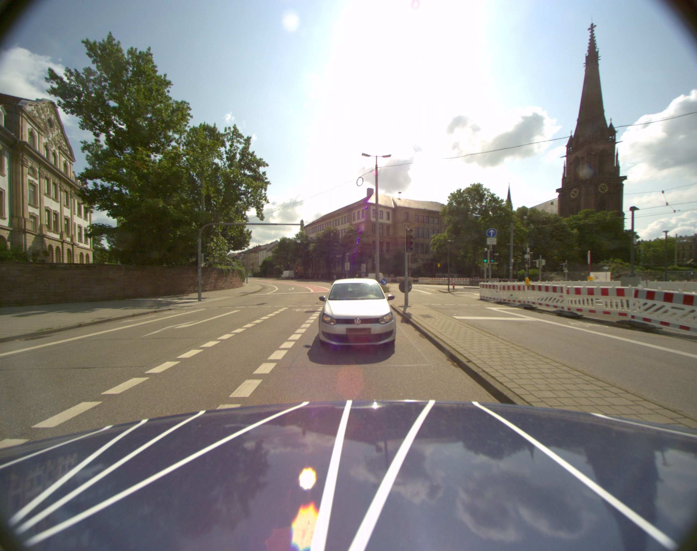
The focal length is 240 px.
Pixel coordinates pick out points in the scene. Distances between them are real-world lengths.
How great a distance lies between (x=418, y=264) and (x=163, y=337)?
50101 millimetres

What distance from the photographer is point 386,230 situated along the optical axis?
214 ft

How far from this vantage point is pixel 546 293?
10.1 m

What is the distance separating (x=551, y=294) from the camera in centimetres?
977

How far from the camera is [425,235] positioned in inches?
2718

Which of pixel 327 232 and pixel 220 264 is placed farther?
pixel 327 232

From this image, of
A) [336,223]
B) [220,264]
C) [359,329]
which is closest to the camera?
[359,329]

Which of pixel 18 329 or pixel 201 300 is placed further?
pixel 201 300

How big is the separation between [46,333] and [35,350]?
211cm

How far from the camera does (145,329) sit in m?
8.38

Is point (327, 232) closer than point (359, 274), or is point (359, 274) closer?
point (359, 274)

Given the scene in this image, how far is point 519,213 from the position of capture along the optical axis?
53657 mm

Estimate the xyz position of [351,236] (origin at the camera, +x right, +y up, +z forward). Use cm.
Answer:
(43, 919, 5458)

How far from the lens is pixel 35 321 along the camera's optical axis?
30.1 feet

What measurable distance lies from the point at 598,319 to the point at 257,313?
14.2 meters

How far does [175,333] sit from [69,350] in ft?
7.17

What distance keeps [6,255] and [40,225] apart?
86.0 ft

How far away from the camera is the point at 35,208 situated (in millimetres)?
27991

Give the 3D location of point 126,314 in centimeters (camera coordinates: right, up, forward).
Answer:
(-1001, -162, 1097)

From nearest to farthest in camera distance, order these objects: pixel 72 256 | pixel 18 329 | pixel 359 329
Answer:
pixel 359 329
pixel 18 329
pixel 72 256

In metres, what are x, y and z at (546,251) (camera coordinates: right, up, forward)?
(39.23, 5.35, 48.97)

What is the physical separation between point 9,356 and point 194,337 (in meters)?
3.74

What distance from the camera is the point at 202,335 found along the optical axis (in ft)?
23.8
